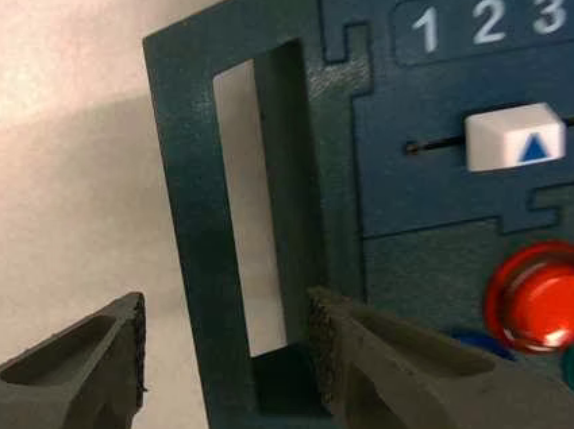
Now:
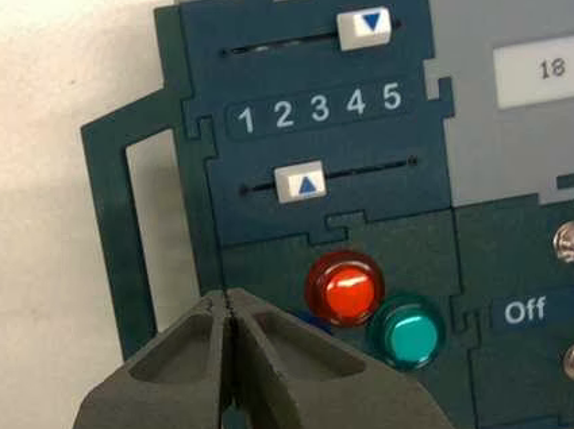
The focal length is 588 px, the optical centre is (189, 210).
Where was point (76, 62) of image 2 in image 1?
out of view
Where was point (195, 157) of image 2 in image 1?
moved
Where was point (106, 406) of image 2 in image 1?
on the gripper
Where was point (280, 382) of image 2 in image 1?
on the gripper
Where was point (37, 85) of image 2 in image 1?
out of view
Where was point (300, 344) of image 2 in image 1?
on the gripper
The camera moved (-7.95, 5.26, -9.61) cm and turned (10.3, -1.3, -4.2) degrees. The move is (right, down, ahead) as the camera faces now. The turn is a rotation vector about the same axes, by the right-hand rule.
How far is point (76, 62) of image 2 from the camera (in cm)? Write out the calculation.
In image 1: out of view, so can't triangulate
Depth by eye ~ 32.0 cm
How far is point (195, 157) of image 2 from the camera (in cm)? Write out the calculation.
In image 1: it moved, so can't triangulate
Depth by eye ~ 23.9 cm
